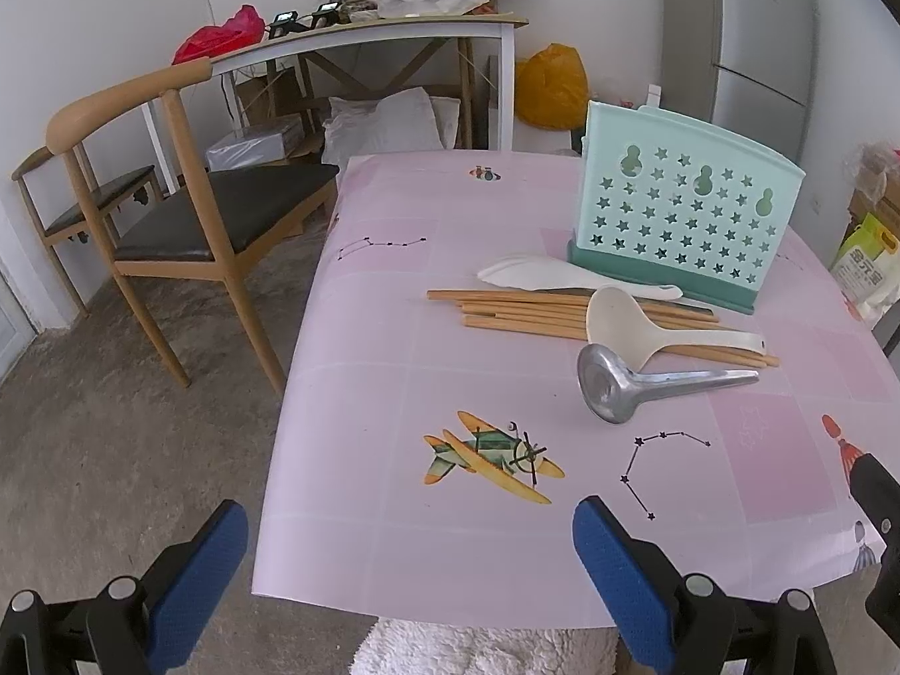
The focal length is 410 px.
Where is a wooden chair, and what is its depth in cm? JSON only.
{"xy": [164, 214], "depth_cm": 66.3}
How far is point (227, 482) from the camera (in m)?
0.748
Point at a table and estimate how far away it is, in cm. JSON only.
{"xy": [344, 567], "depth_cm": 17.2}
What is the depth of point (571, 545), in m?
0.170
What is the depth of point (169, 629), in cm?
6.0
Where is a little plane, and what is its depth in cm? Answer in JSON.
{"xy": [493, 457], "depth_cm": 20.5}
